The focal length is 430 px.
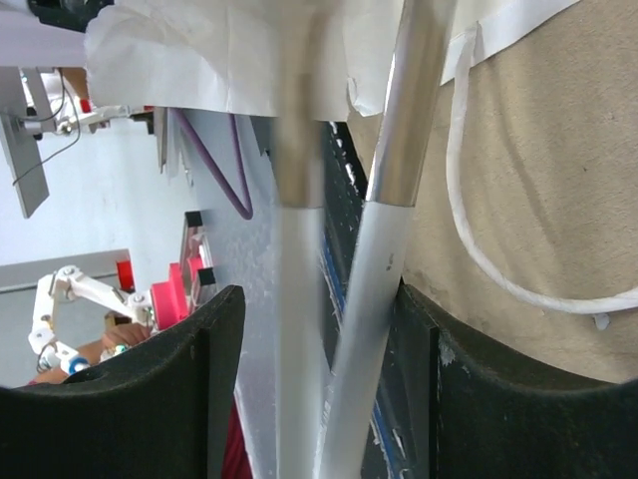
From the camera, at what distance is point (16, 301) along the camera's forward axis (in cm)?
244.1

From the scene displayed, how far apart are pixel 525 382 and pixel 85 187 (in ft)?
9.767

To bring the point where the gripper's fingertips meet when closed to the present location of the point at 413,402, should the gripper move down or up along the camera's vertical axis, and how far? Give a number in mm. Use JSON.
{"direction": "down", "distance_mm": 27}

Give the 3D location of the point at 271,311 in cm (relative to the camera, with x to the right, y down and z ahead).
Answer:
(-4.8, 7.3, 43.4)

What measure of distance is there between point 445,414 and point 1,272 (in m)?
2.987

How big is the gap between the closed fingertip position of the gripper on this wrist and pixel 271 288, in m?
0.279

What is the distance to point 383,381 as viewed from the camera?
0.249 meters

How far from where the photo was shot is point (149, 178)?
107.53 inches

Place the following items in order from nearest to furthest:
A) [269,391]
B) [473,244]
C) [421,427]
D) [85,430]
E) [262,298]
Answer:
1. [85,430]
2. [421,427]
3. [473,244]
4. [262,298]
5. [269,391]

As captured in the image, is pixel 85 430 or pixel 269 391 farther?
pixel 269 391

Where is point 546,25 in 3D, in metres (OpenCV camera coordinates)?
(0.070, -0.066, 0.132)

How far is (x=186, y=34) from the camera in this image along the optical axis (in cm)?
15.7

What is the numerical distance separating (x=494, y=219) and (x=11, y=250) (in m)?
2.944

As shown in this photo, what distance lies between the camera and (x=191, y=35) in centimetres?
15.8

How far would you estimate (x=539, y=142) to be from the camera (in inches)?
5.50

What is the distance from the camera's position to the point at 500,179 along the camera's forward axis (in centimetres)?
15.7

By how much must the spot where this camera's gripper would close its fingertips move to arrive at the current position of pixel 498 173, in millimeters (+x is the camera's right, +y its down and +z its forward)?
(66, -42, 8)

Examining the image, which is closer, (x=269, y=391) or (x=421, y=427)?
(x=421, y=427)

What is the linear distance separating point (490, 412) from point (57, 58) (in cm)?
113.6

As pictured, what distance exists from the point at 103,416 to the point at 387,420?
0.226m

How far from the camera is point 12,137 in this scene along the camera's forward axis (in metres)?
1.055

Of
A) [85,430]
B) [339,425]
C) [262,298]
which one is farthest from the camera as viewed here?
[262,298]

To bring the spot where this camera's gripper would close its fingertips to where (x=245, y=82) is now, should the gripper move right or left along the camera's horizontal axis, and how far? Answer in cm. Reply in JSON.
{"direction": "left", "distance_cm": 2.8}

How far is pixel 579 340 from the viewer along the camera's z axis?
0.448 ft

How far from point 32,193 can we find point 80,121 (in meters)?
0.237

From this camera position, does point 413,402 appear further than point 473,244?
No

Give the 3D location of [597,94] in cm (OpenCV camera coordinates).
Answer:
(7.9, -4.1, 12.0)
